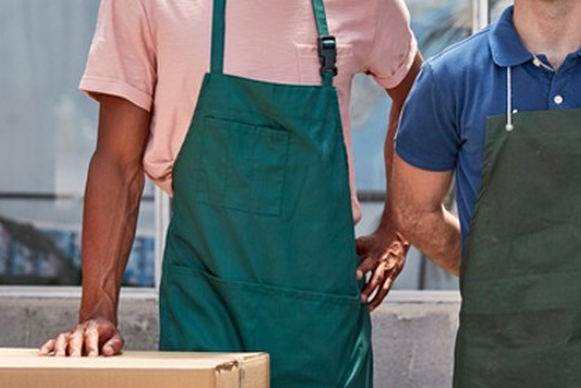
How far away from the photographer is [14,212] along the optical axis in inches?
233

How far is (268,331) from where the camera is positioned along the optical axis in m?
3.22

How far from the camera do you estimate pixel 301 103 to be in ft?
10.8

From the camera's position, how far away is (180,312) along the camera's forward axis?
3.28 meters

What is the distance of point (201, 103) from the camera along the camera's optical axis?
326 cm

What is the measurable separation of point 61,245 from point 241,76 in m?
2.72

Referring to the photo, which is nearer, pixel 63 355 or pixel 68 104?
pixel 63 355

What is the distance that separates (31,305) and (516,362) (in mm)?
2945

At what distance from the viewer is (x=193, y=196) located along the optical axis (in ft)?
10.6

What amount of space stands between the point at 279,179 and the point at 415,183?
9.4 inches

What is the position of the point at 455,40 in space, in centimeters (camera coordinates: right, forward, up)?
(50, 568, 47)

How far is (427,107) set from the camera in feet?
10.5

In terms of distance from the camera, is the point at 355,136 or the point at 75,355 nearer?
the point at 75,355

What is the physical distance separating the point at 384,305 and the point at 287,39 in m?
2.35

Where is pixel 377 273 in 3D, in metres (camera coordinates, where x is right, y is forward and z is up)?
(0.16, 3.41, -0.15)

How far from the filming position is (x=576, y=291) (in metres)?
3.08

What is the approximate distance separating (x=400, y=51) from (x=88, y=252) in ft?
2.39

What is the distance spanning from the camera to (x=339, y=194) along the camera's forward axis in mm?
3298

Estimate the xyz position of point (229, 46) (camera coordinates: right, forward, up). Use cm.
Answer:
(-11, 329, 26)

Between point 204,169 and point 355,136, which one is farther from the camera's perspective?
point 355,136

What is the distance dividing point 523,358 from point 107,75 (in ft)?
2.88
